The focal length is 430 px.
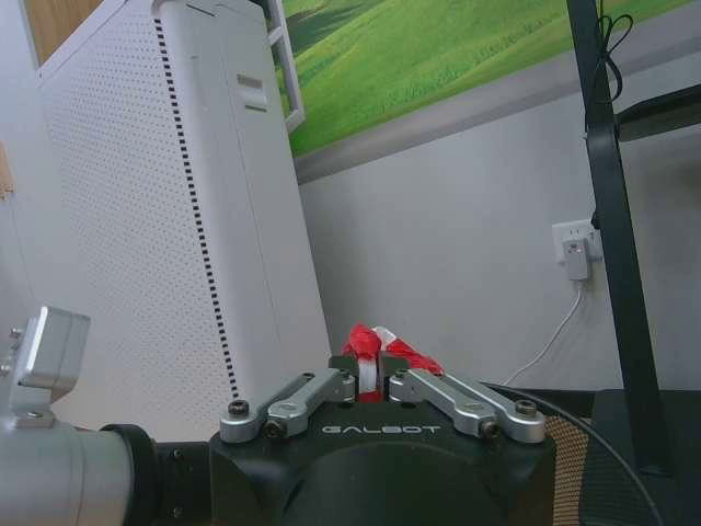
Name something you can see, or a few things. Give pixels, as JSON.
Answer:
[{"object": "red-and-white wrapper", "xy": [378, 349]}]

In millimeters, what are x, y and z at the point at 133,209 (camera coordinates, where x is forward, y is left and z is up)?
(919, 457, 126)

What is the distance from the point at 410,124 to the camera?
108.4 centimetres

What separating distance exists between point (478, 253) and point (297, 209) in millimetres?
446

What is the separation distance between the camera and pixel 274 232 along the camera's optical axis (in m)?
0.926

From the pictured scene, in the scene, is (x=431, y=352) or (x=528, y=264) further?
(x=431, y=352)

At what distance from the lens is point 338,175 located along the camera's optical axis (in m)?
1.236

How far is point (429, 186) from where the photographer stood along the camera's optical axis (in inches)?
42.56

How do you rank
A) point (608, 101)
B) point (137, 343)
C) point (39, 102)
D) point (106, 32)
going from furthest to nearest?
1. point (39, 102)
2. point (137, 343)
3. point (106, 32)
4. point (608, 101)

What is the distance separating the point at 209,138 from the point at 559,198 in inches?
28.81

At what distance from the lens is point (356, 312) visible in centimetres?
128.7

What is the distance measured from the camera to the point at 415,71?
41.38 inches

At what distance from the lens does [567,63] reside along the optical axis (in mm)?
864

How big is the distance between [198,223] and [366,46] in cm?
67.3

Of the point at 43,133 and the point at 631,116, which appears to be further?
the point at 43,133

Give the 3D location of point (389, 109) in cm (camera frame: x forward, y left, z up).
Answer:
(110.9, -11.5, 41.3)

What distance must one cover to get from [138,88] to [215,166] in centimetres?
22.6

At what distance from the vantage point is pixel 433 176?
42.22 inches
